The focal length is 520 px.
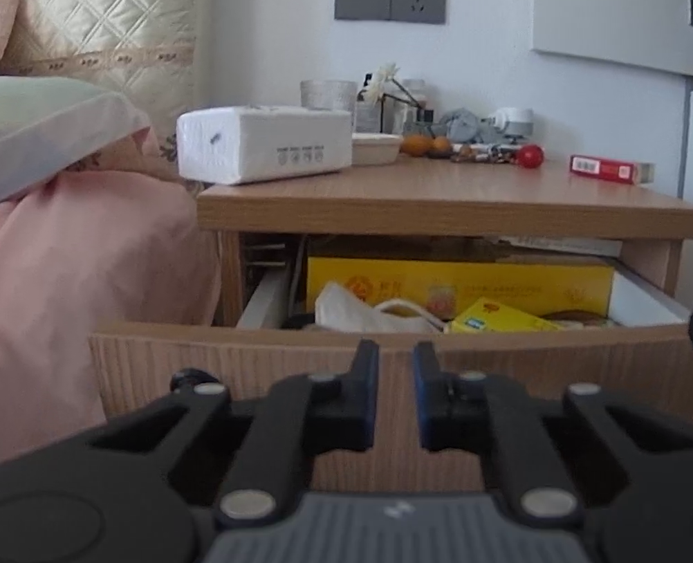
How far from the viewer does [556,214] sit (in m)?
0.33

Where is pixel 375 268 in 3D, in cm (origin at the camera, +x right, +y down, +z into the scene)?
(2.3, -1.0, 39.4)

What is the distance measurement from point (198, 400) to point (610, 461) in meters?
0.07

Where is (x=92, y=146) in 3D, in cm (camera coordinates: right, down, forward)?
(-23.9, -11.8, 42.1)

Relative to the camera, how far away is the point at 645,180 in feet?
1.52

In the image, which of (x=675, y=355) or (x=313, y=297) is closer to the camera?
(x=675, y=355)

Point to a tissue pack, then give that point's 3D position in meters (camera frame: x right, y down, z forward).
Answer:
(265, 144), at (-0.063, -0.103, 0.380)

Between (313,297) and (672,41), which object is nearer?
(313,297)

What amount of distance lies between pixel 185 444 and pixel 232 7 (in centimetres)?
76.6

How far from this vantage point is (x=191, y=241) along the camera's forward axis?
538 millimetres

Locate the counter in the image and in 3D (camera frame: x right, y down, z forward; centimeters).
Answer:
(449, 196), at (7.1, -5.9, 34.8)

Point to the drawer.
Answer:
[269, 369]

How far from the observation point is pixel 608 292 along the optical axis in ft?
1.35

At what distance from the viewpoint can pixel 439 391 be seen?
0.351ft

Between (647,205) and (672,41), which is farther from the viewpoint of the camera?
(672,41)

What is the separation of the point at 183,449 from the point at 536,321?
30.4 centimetres

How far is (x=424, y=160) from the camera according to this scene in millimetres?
581

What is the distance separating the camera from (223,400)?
95mm

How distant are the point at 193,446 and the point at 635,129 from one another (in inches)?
35.13

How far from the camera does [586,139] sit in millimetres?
758
